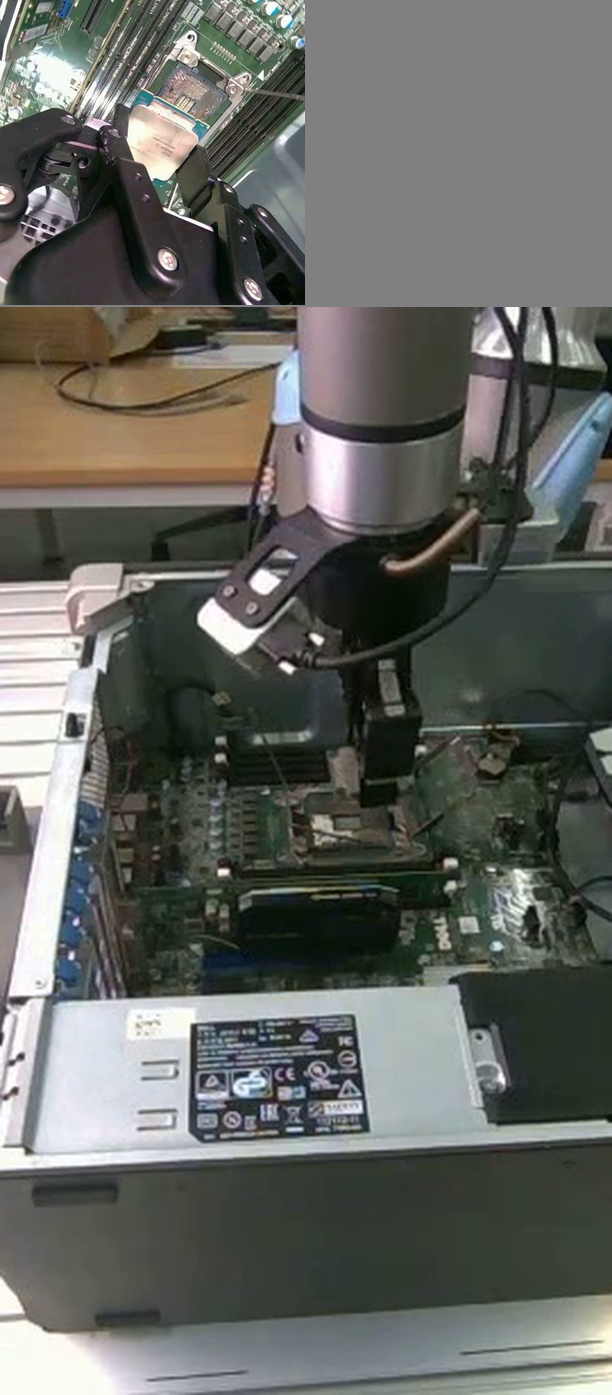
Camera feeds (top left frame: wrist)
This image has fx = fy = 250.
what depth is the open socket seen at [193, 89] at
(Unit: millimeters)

I'd say 206 mm.

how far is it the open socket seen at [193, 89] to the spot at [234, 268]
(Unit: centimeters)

Around 15.8 cm.

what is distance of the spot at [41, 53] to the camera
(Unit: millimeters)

Approximately 189 mm.

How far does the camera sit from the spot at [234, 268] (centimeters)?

Somewhere near 7.3 cm.

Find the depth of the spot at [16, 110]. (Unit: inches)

Roughly 8.3 in from the viewpoint.

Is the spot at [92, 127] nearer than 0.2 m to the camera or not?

Yes.

